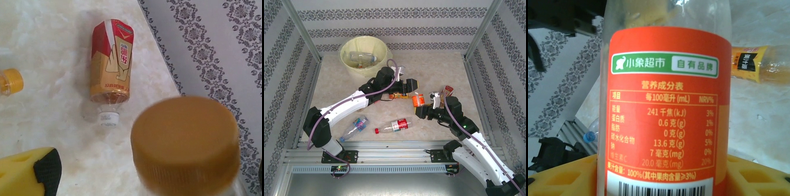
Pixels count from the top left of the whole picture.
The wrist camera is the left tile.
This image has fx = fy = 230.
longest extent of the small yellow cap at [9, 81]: 2.7 cm.
